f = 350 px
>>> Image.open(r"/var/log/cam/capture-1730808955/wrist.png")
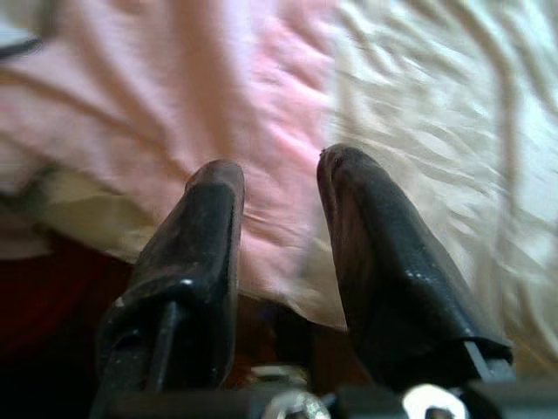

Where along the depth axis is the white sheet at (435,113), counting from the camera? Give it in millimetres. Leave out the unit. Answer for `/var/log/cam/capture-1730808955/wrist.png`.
294
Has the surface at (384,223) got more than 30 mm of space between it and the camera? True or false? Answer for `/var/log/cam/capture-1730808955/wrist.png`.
True.
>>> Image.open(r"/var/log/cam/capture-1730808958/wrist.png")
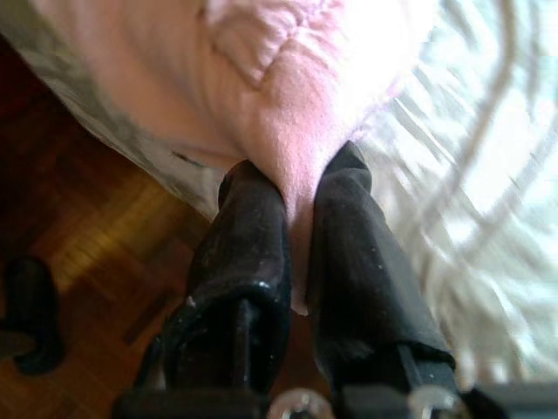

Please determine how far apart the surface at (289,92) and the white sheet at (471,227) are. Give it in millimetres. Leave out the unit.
264
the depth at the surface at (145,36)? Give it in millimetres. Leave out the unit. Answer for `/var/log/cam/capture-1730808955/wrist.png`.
276
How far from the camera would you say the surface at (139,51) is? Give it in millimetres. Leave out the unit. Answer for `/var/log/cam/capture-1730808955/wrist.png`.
275
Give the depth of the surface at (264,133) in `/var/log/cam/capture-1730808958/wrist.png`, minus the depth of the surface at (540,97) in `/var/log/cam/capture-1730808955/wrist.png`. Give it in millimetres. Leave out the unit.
-226
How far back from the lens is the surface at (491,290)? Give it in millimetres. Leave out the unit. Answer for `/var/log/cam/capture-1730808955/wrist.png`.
280
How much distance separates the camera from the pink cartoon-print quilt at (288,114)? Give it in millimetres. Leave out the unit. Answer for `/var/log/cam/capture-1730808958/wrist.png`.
67
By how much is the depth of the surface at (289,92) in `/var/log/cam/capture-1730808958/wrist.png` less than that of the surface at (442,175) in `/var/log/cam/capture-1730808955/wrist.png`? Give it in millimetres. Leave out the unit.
217
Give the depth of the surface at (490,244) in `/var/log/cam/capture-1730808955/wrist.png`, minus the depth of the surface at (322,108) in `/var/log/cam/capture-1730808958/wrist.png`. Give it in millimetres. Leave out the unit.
210
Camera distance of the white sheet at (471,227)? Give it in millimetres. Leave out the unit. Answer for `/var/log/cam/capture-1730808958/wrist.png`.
278
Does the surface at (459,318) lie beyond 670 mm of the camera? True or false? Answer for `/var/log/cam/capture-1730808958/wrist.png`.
False.
